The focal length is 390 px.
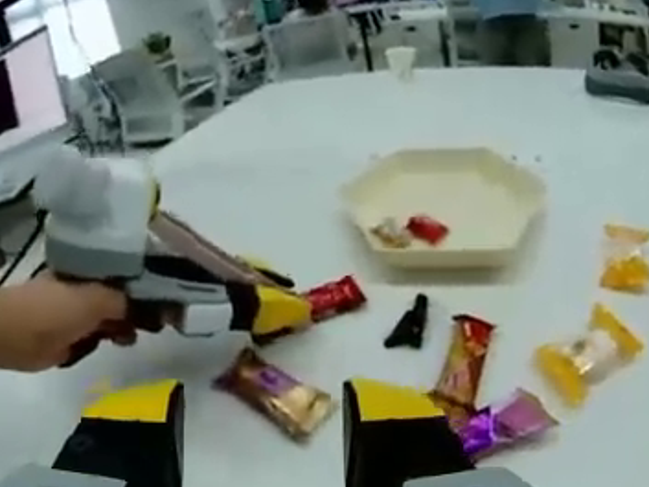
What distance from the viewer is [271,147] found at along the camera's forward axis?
0.649 meters

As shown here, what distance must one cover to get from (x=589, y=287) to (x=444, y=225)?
0.153m

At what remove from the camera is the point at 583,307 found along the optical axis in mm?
259

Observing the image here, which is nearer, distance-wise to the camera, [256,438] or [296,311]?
[256,438]

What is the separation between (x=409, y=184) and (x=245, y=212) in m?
0.203

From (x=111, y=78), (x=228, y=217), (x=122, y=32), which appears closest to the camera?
(x=228, y=217)

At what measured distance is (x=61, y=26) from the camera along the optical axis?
3.210m

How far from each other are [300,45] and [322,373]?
7.204 ft

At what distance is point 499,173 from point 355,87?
58.9 cm

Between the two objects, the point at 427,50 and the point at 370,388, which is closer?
the point at 370,388

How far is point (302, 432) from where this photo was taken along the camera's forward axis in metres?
0.223

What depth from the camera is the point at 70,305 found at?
19.3 cm

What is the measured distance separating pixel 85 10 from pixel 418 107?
15.650ft

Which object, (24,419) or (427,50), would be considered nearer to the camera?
(24,419)

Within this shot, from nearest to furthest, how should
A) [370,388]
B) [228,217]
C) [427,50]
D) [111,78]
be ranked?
[370,388], [228,217], [111,78], [427,50]

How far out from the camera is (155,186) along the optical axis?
0.219 meters

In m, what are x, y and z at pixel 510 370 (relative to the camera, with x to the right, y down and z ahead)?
(0.129, 0.088, 0.236)

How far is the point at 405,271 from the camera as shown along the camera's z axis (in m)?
0.340

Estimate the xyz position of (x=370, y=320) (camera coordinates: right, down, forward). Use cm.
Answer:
(3.7, 6.0, 30.0)

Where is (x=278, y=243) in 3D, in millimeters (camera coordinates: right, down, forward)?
(-48, 0, 408)

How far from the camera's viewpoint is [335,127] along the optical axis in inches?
26.53

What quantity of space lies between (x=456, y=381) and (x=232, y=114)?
840 millimetres

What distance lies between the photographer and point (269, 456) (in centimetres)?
21.7
